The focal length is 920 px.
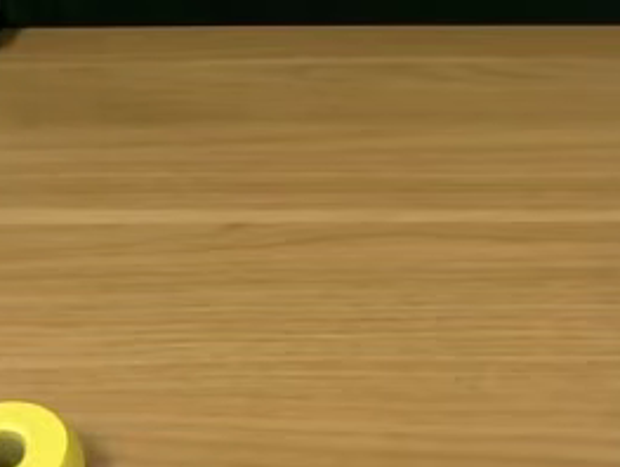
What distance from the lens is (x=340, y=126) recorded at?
0.495 metres

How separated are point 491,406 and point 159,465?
11.5 centimetres

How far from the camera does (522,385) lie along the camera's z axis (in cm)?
33.2

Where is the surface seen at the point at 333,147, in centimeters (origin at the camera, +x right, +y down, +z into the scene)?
(1.2, -4.5, 47.5)

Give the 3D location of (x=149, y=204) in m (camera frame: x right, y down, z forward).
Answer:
(-0.076, -0.014, 0.430)

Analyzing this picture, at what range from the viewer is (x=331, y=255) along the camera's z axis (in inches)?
15.59

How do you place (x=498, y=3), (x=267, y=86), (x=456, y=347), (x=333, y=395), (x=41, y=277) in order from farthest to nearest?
(x=498, y=3) → (x=267, y=86) → (x=41, y=277) → (x=456, y=347) → (x=333, y=395)

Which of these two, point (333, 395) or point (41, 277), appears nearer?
point (333, 395)

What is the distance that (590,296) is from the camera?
375 millimetres

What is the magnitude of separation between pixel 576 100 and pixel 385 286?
0.209 m

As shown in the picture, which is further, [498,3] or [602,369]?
[498,3]

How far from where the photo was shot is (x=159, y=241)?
40.4 centimetres

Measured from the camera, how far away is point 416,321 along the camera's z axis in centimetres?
36.0

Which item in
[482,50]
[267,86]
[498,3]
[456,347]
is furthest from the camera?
[498,3]

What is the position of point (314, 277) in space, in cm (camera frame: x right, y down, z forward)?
(0.2, 1.8, 38.5)

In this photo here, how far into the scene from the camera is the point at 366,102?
1.697 feet

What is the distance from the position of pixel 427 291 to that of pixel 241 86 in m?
0.213

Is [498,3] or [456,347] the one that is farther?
[498,3]

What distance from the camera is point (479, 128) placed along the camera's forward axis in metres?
0.492

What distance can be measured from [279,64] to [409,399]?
29.1 centimetres

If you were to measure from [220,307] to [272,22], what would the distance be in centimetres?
41.7

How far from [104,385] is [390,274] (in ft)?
0.413

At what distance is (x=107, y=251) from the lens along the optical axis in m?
0.398
